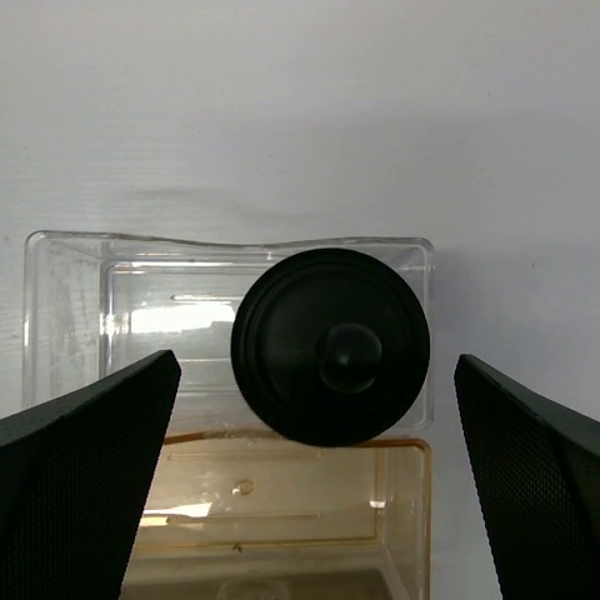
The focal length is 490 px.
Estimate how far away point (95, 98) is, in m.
0.245
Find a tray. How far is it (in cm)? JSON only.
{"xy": [66, 294], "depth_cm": 24.3}
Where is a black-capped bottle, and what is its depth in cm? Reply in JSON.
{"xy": [329, 346], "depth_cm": 11.0}
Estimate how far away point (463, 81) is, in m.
0.260
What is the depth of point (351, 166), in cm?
25.5
